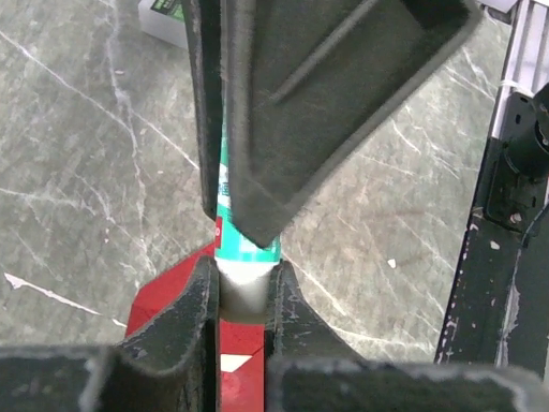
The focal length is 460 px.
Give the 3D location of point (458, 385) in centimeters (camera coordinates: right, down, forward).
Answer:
(1.3, 1.3, 3.2)

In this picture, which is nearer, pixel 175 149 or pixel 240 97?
pixel 240 97

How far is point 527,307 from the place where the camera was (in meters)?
0.516

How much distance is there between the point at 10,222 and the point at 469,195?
1.689 ft

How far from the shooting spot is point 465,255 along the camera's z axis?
20.92 inches

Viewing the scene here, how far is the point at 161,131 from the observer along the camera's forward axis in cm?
52.8

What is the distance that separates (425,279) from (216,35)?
440 mm

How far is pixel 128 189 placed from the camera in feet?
1.629

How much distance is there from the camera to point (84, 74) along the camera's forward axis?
54.0 cm

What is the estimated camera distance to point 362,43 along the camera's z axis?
4.65 inches

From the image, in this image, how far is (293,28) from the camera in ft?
0.362

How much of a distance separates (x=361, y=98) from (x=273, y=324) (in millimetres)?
63

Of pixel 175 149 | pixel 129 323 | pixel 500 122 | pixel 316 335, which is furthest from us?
pixel 500 122

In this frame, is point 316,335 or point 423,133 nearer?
point 316,335

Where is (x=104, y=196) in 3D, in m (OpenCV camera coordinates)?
(-0.180, -0.010, 0.489)

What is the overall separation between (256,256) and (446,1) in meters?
0.081

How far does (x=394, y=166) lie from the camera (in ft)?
1.844

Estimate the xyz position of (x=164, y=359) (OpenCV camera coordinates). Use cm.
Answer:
(-1.7, 2.4, 7.3)

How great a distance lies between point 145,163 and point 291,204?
42.3 centimetres

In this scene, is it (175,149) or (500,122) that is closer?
(175,149)

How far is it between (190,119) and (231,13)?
1.464 feet

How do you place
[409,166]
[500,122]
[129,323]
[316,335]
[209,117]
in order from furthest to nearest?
[500,122]
[409,166]
[129,323]
[209,117]
[316,335]

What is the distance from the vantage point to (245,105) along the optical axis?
0.109 m
